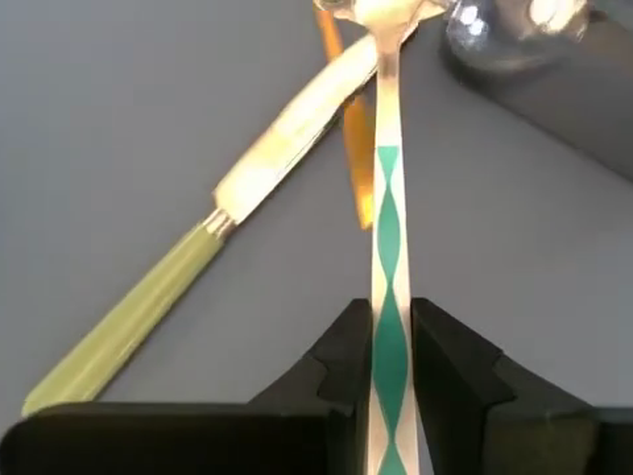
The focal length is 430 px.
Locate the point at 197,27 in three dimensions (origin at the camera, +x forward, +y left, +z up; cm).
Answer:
(19.8, 5.4, 9.6)

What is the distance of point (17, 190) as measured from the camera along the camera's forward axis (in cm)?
19.0

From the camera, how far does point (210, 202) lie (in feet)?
0.590

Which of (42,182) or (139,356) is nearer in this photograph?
(139,356)

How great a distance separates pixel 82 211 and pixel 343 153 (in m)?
0.112

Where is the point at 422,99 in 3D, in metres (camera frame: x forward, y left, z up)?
(0.179, -0.045, 0.059)

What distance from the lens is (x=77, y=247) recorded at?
182 millimetres

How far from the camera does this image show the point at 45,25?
0.677ft

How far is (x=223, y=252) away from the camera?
0.573 ft

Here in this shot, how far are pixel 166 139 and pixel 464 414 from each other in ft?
0.544

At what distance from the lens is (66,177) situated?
0.189m

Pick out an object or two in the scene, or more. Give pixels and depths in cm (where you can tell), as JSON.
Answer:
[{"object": "tan utensil", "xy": [354, 145], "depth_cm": 17.8}, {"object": "green-handled knife", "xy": [173, 285], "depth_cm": 16.7}, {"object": "shiny silver utensil", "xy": [383, 198]}]

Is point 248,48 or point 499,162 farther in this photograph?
point 248,48

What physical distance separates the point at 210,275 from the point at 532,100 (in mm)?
146

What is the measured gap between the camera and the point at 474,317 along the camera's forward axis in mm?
159

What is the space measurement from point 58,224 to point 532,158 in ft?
0.650

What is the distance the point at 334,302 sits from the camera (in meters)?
0.166
